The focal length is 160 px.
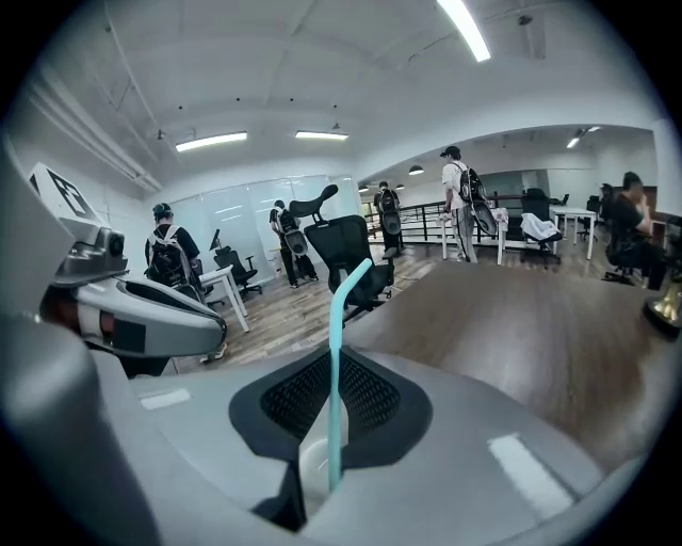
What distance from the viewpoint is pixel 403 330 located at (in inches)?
10.82

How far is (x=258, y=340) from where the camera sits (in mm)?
1428

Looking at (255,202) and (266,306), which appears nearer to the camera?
(266,306)

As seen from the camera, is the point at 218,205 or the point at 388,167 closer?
the point at 218,205

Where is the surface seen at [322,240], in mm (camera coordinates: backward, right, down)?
(-1108, -122, -201)

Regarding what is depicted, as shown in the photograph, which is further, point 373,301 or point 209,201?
point 209,201

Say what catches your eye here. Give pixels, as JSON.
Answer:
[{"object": "upright teal straw", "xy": [336, 340]}]

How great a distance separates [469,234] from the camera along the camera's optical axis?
1.685 m

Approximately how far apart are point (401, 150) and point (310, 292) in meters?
3.563

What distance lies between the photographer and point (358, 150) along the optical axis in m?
3.986

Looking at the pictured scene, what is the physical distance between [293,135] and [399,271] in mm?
3958

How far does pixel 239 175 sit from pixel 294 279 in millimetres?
2682

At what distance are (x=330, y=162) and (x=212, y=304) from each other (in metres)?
4.496

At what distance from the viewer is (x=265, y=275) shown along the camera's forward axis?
3.504 m

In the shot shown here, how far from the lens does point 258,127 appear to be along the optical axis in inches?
99.19

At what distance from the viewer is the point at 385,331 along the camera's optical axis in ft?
0.935

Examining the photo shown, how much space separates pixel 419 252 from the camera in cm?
308.0

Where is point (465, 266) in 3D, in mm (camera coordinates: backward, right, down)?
(-453, 412, -11)
